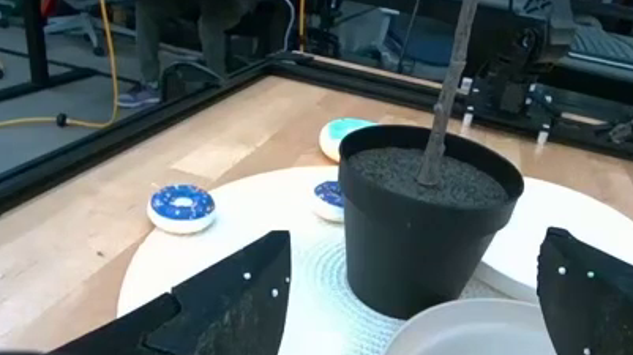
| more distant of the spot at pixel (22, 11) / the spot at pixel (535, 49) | spot at pixel (22, 11) |
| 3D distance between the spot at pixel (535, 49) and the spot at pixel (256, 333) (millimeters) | 664 |
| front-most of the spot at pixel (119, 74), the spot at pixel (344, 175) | spot at pixel (344, 175) |
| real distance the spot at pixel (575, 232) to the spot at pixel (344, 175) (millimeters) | 247 |
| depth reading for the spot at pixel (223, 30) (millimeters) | 2123 |
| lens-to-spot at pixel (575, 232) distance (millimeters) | 432 |
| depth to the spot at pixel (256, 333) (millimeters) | 82 |
